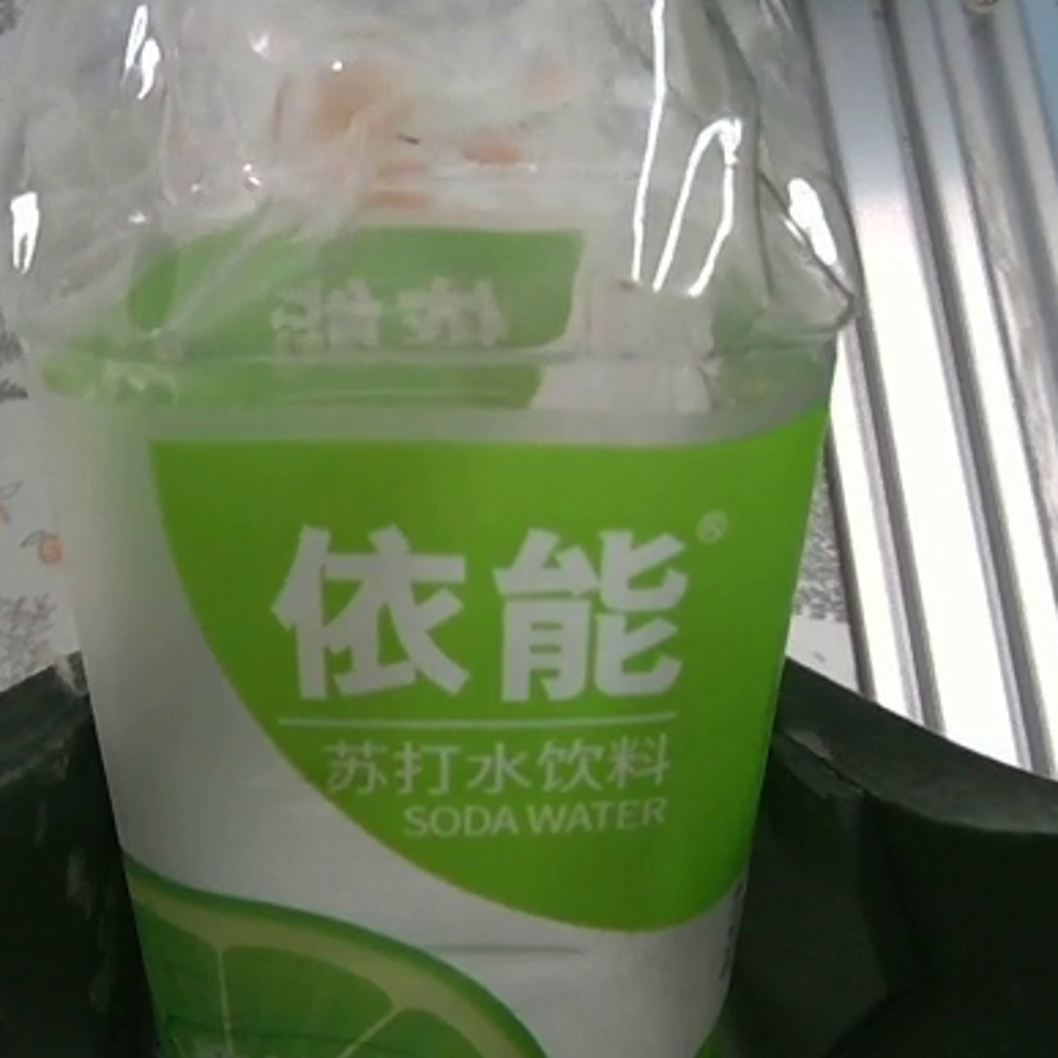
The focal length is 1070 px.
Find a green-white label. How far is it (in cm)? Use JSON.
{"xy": [509, 649], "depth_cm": 6.8}
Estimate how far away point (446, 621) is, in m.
0.07
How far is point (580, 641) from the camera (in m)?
0.07
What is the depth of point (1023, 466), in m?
0.34
